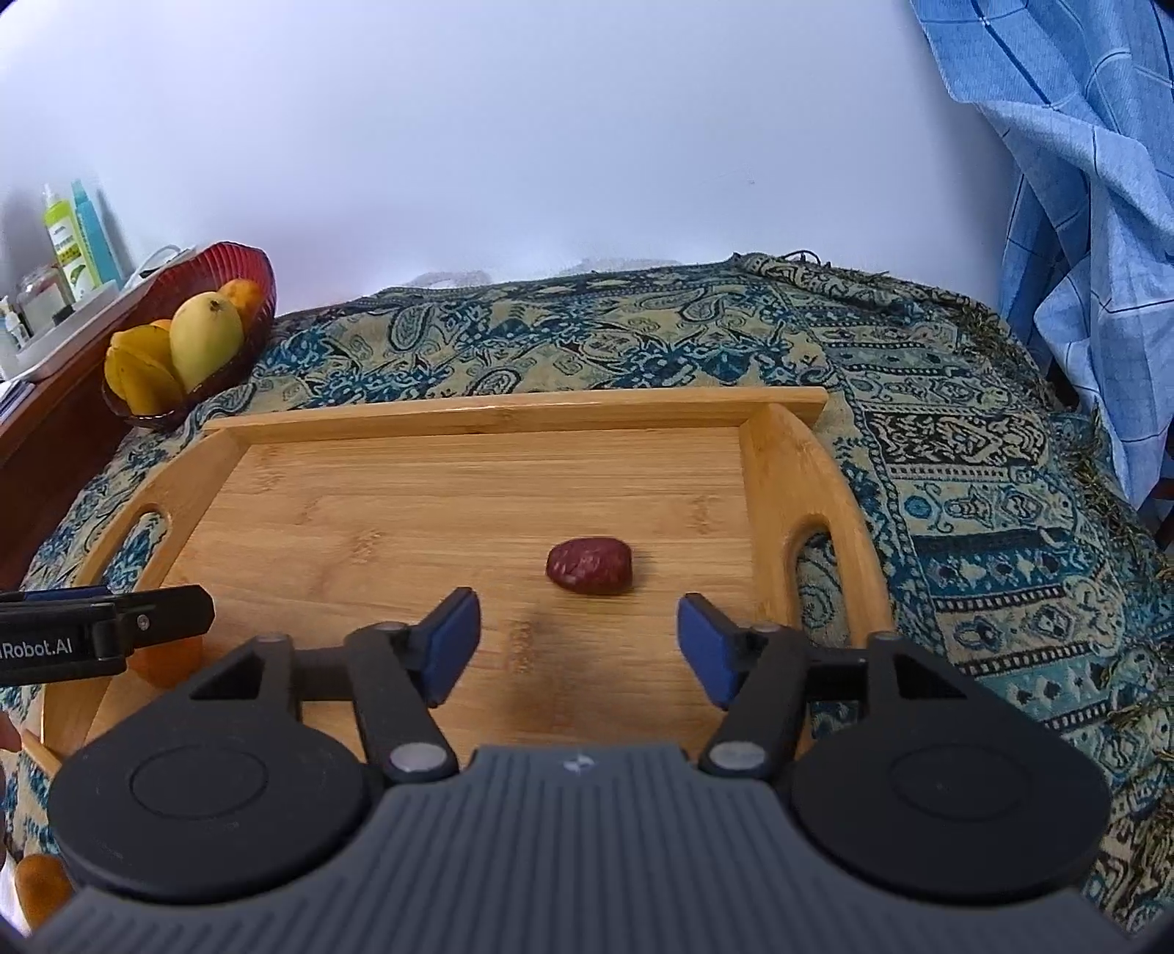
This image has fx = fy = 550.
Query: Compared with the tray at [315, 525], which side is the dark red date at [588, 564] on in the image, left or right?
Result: right
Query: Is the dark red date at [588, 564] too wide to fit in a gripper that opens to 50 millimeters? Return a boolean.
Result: false
